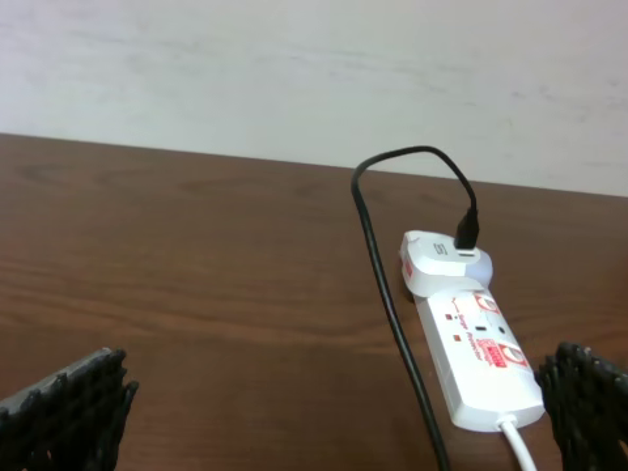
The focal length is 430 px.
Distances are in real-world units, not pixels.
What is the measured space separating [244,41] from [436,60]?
0.245 m

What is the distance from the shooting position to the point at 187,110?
0.572 meters

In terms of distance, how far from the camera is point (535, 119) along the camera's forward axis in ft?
1.880

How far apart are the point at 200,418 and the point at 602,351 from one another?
312mm

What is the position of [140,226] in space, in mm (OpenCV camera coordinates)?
(-174, -9, 430)

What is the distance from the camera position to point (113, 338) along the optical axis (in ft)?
1.004

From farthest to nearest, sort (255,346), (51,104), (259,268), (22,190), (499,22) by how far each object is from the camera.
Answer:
(51,104), (499,22), (22,190), (259,268), (255,346)

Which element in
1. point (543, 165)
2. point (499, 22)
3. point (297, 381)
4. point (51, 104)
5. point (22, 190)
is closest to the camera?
point (297, 381)

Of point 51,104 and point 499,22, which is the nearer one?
point 499,22

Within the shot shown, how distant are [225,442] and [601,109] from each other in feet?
2.031

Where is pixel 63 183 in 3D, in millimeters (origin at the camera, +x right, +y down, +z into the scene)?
(-285, -59, 488)

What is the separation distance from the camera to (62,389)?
7.6cm

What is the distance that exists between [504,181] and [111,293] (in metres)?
0.538

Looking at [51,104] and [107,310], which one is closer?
[107,310]

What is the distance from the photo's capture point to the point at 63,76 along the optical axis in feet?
1.786

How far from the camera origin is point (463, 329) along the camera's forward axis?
0.304m

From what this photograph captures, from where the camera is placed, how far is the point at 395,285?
38.2 centimetres

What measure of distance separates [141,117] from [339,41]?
0.280m

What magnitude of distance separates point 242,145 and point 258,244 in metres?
0.225

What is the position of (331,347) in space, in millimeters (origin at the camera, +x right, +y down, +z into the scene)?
(13, 83, 316)

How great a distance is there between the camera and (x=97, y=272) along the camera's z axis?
364mm

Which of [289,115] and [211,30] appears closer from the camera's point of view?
[211,30]

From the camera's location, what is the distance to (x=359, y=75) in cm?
54.8
